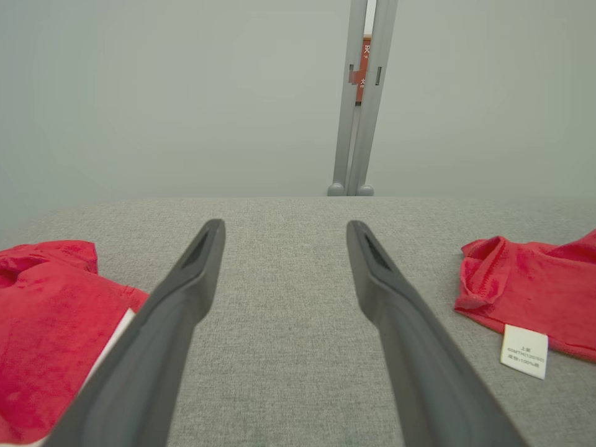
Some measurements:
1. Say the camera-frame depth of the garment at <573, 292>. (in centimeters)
Around 23.2 cm
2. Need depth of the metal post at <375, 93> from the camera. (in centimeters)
Around 63.2 cm
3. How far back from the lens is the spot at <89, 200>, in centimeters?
Around 69.6 cm
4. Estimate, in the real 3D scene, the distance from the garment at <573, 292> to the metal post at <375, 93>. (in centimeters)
Around 51.4 cm
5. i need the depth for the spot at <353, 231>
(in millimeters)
Around 101 mm
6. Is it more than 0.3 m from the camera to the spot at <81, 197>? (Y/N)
Y
